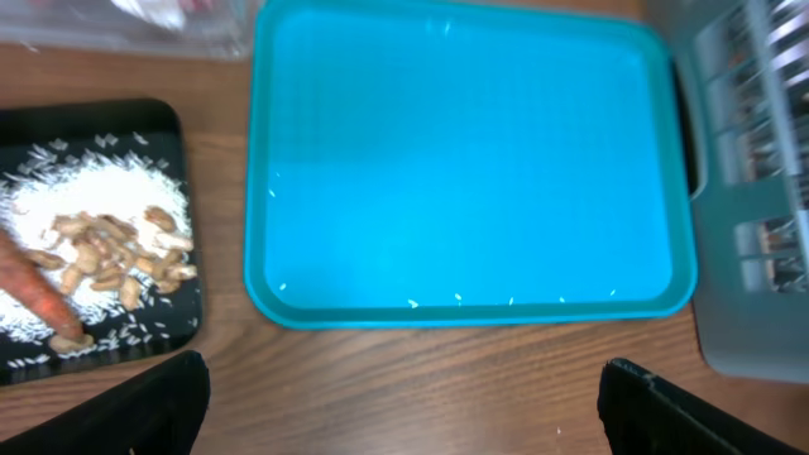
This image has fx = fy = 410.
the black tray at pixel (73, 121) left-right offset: left by 25 cm
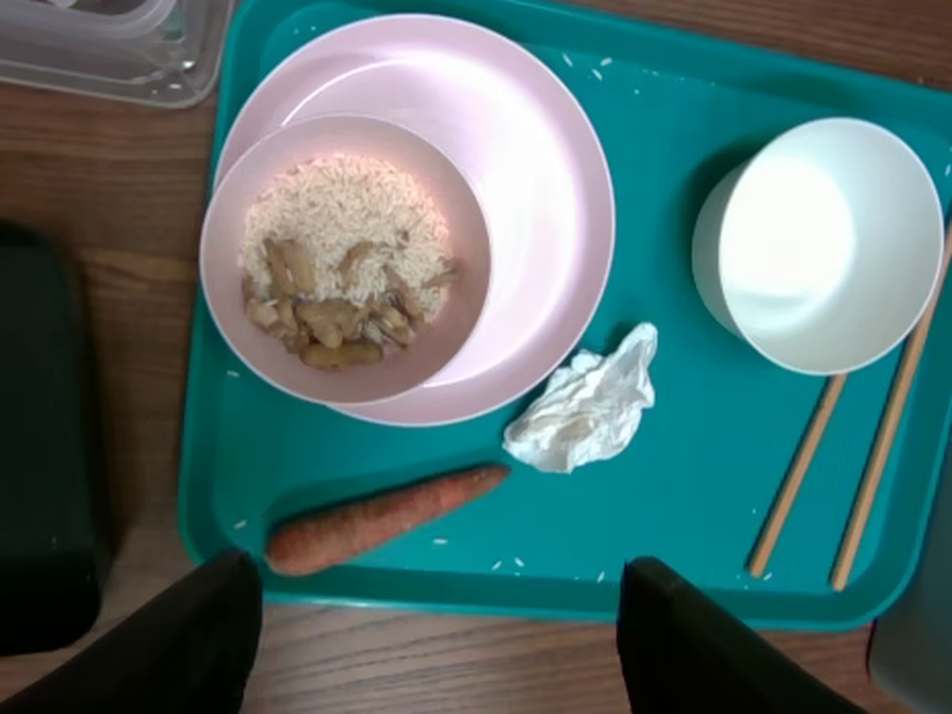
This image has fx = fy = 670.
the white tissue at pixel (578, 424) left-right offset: right by 7 cm
